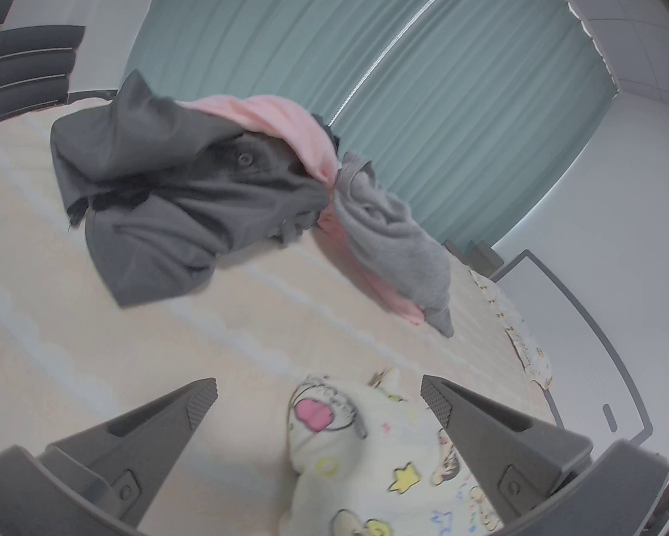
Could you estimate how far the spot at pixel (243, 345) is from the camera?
139 millimetres.
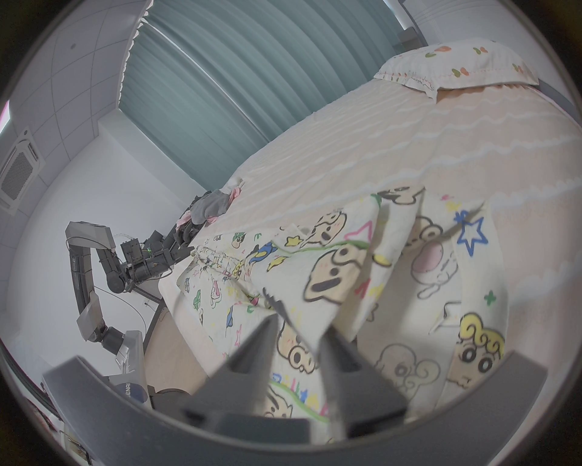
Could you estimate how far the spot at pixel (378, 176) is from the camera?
184 millimetres.
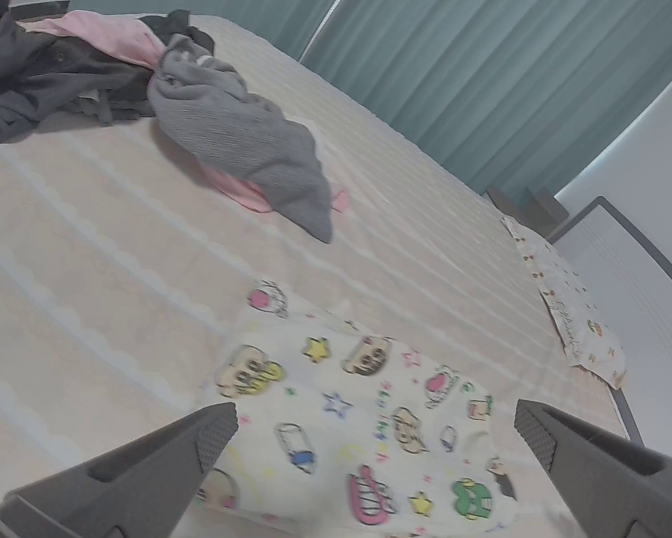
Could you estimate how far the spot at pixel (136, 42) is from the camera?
286 millimetres.
